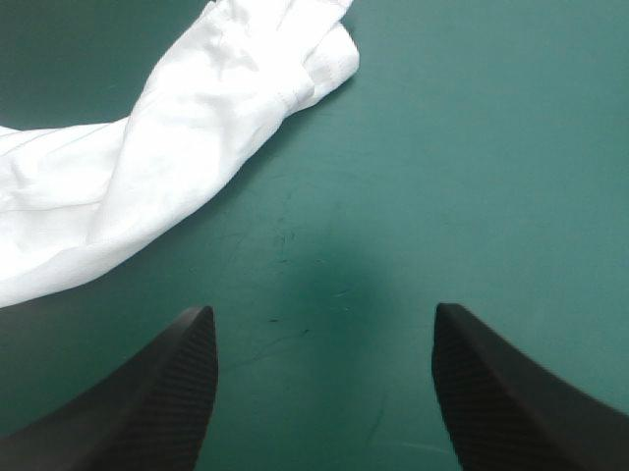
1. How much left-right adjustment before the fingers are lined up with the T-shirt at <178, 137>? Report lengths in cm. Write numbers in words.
Left by eight centimetres.
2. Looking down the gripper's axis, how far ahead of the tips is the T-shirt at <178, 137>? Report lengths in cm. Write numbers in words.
Eighteen centimetres.
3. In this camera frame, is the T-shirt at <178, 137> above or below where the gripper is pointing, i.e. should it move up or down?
Up.
